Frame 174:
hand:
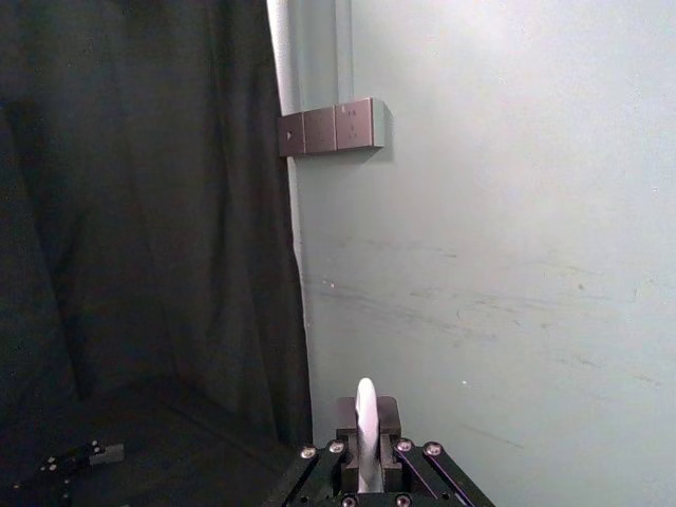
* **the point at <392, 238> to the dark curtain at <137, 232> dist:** 51.8 cm
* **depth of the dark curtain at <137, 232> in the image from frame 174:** 84.6 cm
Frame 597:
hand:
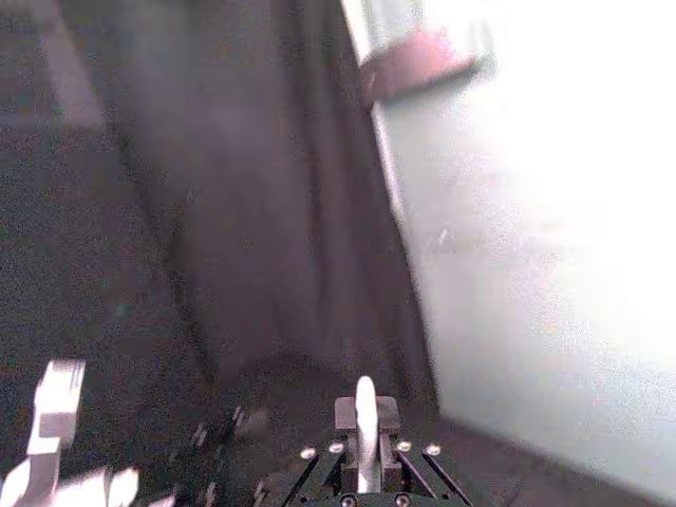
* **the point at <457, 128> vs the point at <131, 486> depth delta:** 39.0 cm
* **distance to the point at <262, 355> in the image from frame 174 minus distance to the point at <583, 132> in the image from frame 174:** 43.5 cm
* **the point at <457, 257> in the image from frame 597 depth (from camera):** 84.6 cm
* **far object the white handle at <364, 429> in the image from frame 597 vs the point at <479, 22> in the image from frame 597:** the point at <479, 22> in the image from frame 597
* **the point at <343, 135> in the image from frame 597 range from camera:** 86.9 cm
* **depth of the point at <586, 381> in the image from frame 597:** 71.7 cm
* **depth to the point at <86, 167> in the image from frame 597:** 69.2 cm
